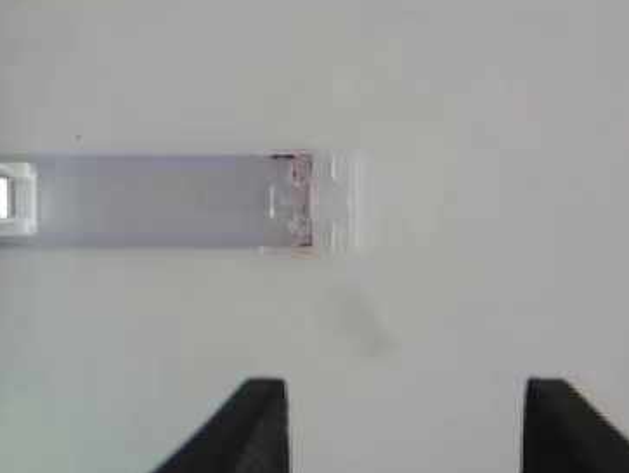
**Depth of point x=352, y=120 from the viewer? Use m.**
It's 0.316 metres away.

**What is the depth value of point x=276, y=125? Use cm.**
31.9 centimetres.

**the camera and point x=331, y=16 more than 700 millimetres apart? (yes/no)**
no

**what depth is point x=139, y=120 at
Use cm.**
I'd say 32.5 centimetres.

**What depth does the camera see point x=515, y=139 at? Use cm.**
Somewhere near 31.0 centimetres.

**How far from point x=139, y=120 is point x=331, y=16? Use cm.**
Looks like 8.1 centimetres.

